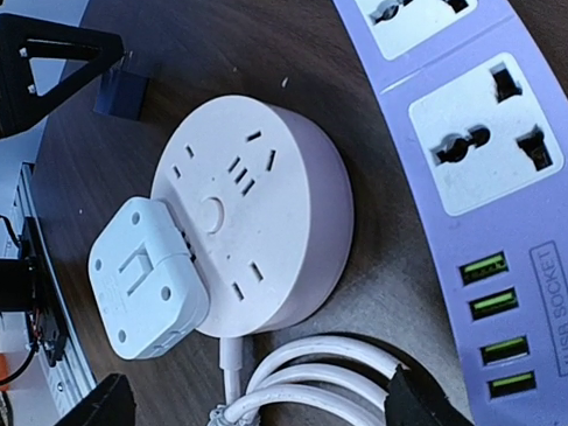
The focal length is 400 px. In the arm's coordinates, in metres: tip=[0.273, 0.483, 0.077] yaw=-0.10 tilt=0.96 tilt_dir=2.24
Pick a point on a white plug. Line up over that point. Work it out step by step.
White plug: pixel (151, 293)
Where the gripper would land: (367, 358)
Error right in the picture ≈ -0.073 m
Error up in the picture ≈ 0.025 m
Picture right, in the arm's axes = (cos(yaw), sin(yaw)) = (cos(-0.10), sin(-0.10)) = (0.995, -0.100)
Picture up, in the arm's axes = (-sin(yaw), cos(yaw)) = (0.100, 0.995)
Move = error right × picture right + error up × picture up = -0.073 × (0.995, -0.100) + 0.025 × (0.100, 0.995) = (-0.070, 0.032) m
New position = tip + move = (0.273, 0.483) + (-0.070, 0.032) = (0.203, 0.515) m
Distance to move = √((-0.070)² + 0.032²) = 0.077 m
Lined up already (within 0.02 m)? 0.077 ≥ 0.02, so no
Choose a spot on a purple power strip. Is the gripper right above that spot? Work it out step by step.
Purple power strip: pixel (540, 357)
Where the gripper would land: (367, 358)
Error right in the picture ≈ 0.064 m
Error up in the picture ≈ 0.008 m
Picture right, in the arm's axes = (cos(yaw), sin(yaw)) = (cos(-0.10), sin(-0.10)) = (0.995, -0.100)
Picture up, in the arm's axes = (-sin(yaw), cos(yaw)) = (0.100, 0.995)
Move = error right × picture right + error up × picture up = 0.064 × (0.995, -0.100) + 0.008 × (0.100, 0.995) = (0.064, 0.002) m
New position = tip + move = (0.273, 0.483) + (0.064, 0.002) = (0.337, 0.485) m
Distance to move = √(0.064² + 0.002²) = 0.064 m
Lined up (within 0.02 m)? 0.064 ≥ 0.02, so no
